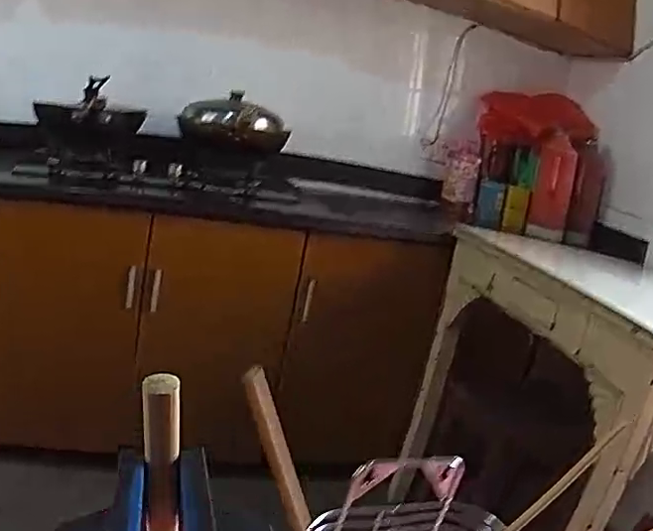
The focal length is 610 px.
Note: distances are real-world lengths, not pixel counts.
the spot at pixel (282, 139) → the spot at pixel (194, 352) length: 0.62 m
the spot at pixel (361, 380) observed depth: 1.63 m
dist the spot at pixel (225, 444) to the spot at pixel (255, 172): 0.75 m
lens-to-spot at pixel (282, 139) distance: 1.63 m
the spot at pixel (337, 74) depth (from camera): 1.96 m
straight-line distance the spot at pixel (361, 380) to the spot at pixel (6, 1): 1.54 m
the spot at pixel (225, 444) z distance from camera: 1.57 m
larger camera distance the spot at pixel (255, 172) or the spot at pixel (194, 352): the spot at pixel (255, 172)
